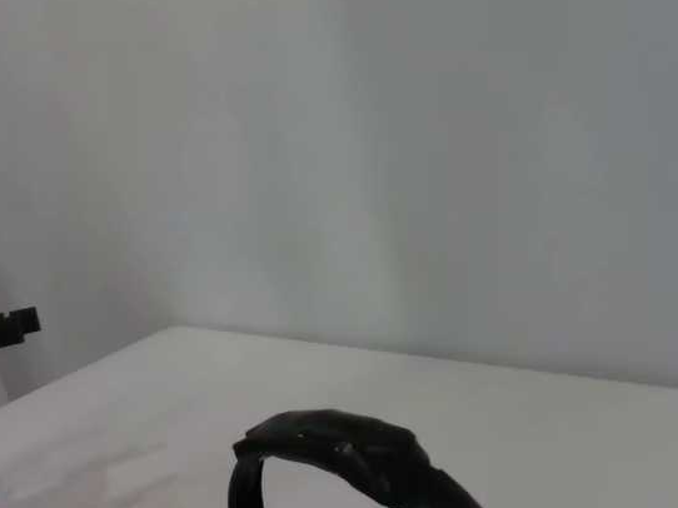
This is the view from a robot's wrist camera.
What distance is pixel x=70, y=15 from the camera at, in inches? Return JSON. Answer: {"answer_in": 33}
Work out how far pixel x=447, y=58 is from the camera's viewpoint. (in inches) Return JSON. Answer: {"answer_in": 21}
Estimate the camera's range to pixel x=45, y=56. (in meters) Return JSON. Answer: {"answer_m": 0.91}
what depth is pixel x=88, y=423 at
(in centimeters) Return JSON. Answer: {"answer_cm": 73}
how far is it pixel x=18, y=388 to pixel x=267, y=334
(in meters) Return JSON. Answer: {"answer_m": 0.90}
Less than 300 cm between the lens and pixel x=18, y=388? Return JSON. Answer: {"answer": true}
